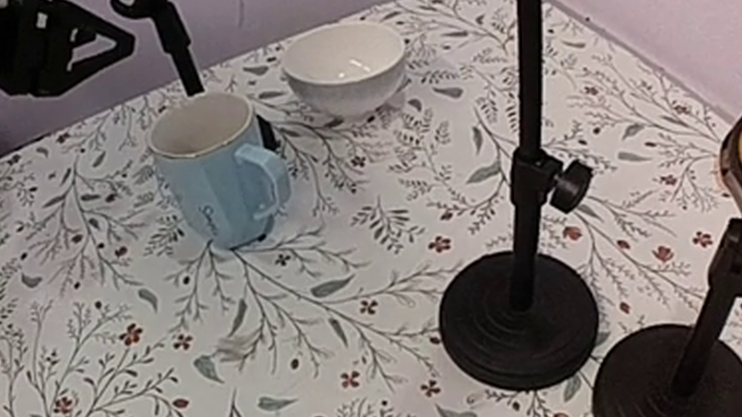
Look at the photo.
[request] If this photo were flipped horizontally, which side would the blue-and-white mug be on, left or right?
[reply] Right
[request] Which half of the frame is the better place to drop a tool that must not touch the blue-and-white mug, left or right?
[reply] Right
